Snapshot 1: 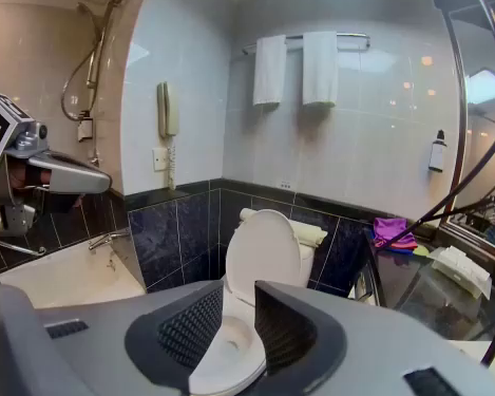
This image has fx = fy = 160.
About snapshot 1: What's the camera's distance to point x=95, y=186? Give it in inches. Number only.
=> 5.9
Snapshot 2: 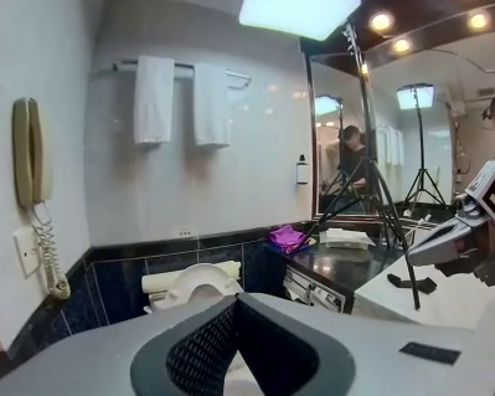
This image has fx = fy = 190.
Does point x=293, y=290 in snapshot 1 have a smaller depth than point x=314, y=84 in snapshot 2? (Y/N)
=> Y.
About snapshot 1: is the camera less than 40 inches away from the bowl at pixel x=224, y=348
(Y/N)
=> Y.
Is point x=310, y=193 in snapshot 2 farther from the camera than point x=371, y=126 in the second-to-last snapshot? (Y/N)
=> Y.
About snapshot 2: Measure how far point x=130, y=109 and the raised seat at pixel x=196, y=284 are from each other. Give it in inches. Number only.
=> 28.3
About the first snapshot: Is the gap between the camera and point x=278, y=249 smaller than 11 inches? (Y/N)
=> N.
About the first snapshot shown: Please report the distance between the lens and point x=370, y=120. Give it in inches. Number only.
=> 21.0
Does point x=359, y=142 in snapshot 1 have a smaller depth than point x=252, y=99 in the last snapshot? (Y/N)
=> Y.
